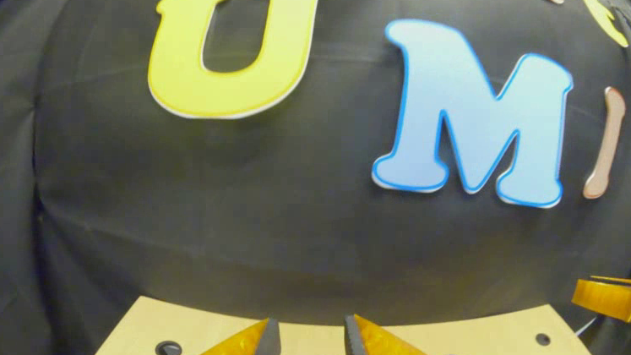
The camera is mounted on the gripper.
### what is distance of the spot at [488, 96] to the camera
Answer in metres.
0.352 m

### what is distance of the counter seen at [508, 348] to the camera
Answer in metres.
0.369 m

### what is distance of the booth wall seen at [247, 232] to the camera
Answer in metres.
0.466 m

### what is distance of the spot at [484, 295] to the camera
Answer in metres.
0.485 m

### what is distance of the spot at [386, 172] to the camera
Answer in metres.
0.398 m

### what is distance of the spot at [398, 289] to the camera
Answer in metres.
0.483 m

